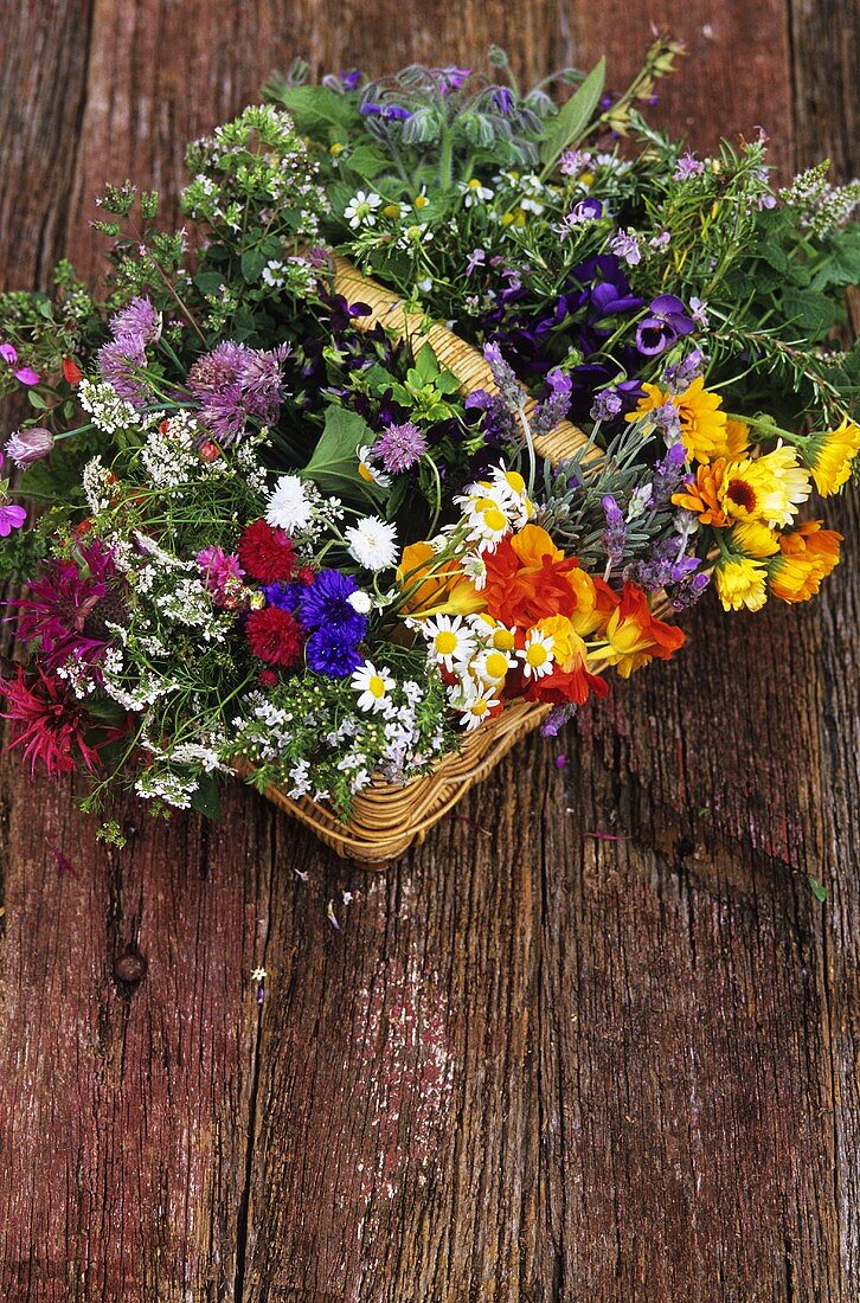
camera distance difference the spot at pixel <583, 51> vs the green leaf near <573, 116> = 215 mm
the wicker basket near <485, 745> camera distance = 952 mm
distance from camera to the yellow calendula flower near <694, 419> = 876 mm
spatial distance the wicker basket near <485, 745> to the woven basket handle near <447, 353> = 216 mm
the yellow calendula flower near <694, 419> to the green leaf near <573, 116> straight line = 225 mm
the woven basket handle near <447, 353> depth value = 917 mm
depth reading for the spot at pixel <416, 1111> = 969 mm
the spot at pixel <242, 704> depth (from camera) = 867 mm
